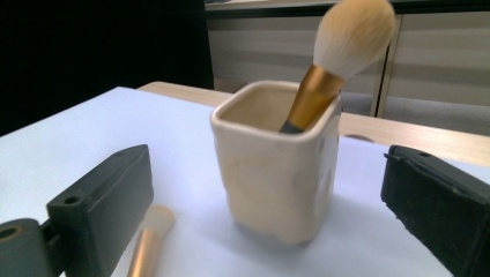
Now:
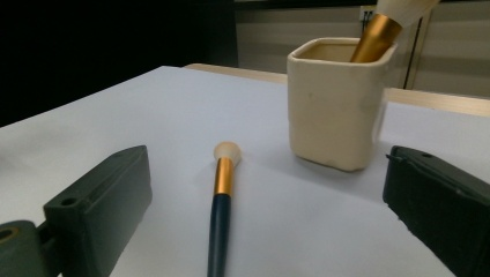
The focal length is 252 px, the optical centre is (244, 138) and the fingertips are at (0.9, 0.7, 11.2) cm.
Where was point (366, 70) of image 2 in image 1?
[295, 146]
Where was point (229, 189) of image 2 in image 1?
[146, 273]
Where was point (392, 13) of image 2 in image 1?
[329, 65]
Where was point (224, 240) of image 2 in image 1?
out of view
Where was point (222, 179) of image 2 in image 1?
[140, 260]
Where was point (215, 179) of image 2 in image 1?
[132, 259]
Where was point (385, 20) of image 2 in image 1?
[321, 72]
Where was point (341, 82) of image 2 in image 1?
[268, 156]
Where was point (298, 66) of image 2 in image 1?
[220, 131]
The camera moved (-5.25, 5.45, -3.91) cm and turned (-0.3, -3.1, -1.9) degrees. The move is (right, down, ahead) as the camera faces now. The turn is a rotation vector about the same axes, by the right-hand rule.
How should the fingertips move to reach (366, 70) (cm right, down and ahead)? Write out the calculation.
Same point in image 1: (295, 146)
Lens distortion: small
Without the rotation = (295, 146) rotated by (0.3, 3.1, 1.9) degrees = (309, 147)
Disparity in y = 147 - 70 = 77 px
Pixels from centre = 147 - 138 = 9 px
Depth = (focal length * move down - pixels from centre * move ahead) / disparity = (252 * 5.45 - 9 * (-3.91)) / 77 = (1373.4 - (-35.19)) / 77 = 1408.59 / 77 = 18.3 cm
Right of the camera = (x - centre x) * depth / focal length = (366 - 244) * 18.3 / 252 = 8.9 cm
Down from the camera = (y - centre y) * depth / focal length = (70 - 138) * 18.3 / 252 = -4.9 cm
From the fingertips = (right, down, depth) - fingertips = (8.9, -4.9, 18.3) - (0.9, 0.7, 11.2) = (8.0, -5.6, 7.1) cm
Is that point where the fingertips would close? no
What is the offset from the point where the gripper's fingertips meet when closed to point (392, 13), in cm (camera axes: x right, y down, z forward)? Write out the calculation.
Same point in image 1: (329, 65)
Lens distortion: small
Without the rotation = (329, 65) rotated by (0.3, 3.1, 1.9) degrees = (347, 65)
Disparity in y = 65 - 13 = 52 px
Pixels from centre = 65 - 138 = -73 px
Depth = (focal length * move down - pixels from centre * move ahead) / disparity = (252 * 5.45 - (-73) * (-3.91)) / 52 = (1373.4 - 285.43) / 52 = 1087.97 / 52 = 20.9 cm
Right of the camera = (x - centre x) * depth / focal length = (392 - 244) * 20.9 / 252 = 12.3 cm
Down from the camera = (y - centre y) * depth / focal length = (13 - 138) * 20.9 / 252 = -10.4 cm
From the fingertips = (right, down, depth) - fingertips = (12.3, -10.4, 20.9) - (0.9, 0.7, 11.2) = (11.4, -11.1, 9.7) cm
Is that point where the fingertips would close? no
